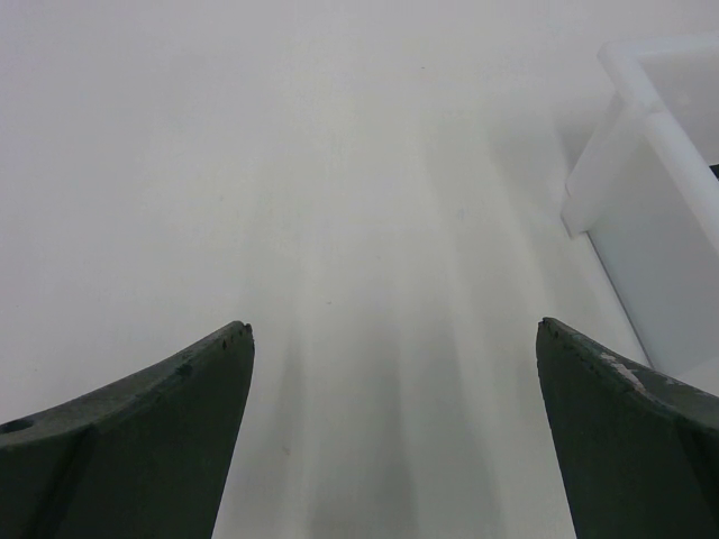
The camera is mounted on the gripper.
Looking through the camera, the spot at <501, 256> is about 22.6 centimeters away.
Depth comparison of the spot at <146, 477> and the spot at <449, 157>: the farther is the spot at <449, 157>.
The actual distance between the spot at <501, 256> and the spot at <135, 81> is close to 23.1 centimeters.
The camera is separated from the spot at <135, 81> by 29.1 centimeters.
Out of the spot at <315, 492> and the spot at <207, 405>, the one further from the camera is the spot at <315, 492>.
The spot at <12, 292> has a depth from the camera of 22.7 centimeters.
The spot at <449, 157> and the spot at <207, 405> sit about 18.8 centimeters from each other.
